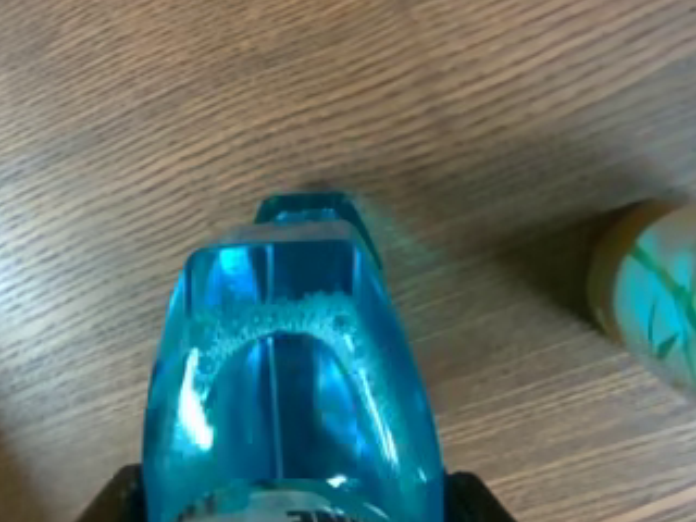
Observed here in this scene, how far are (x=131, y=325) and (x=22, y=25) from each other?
0.312 ft

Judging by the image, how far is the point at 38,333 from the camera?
0.710ft

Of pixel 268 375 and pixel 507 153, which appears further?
pixel 507 153

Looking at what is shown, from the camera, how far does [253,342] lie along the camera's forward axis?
8.0 centimetres

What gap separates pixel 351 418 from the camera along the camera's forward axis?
0.08 metres

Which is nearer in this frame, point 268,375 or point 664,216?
point 268,375

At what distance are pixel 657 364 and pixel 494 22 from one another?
0.334 ft

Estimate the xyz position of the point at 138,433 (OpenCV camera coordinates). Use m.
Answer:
(-0.067, 0.055, 0.221)

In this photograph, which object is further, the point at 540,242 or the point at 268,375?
the point at 540,242

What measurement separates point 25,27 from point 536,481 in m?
0.21

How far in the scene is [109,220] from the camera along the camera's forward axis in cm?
21.0

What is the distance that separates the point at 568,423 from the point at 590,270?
0.158 feet

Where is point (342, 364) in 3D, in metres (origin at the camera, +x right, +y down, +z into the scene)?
(-0.001, 0.012, 0.080)

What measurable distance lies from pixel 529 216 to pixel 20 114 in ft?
0.51

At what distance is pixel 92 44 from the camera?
20.2 cm

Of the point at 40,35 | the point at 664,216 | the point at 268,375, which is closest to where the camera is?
the point at 268,375

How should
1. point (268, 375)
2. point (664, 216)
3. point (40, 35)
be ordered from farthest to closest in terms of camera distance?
point (40, 35) > point (664, 216) > point (268, 375)

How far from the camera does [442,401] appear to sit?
218mm

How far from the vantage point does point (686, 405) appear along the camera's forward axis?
0.22 metres

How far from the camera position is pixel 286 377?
79mm

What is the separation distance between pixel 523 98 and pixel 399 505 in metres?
0.15

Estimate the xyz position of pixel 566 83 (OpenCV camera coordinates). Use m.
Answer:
(0.062, -0.050, 0.202)

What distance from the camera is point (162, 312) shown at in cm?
21.5
